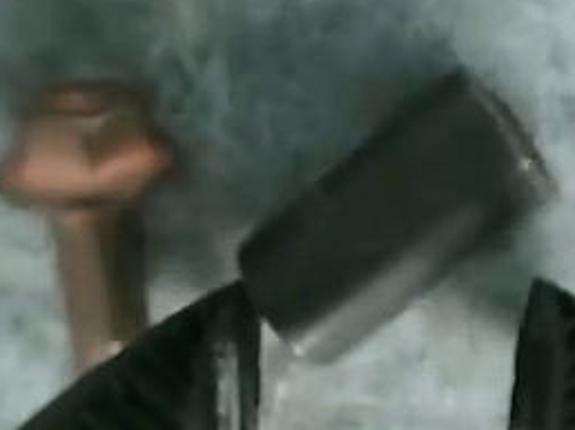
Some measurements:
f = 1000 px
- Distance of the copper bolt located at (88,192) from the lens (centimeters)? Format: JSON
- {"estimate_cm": 12.0}
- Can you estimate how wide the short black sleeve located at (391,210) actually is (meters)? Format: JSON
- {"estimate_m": 0.018}
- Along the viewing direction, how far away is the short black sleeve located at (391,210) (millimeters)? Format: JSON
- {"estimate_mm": 112}
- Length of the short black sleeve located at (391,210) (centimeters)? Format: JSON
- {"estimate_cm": 3.6}
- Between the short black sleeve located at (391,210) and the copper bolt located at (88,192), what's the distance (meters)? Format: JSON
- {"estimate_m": 0.037}
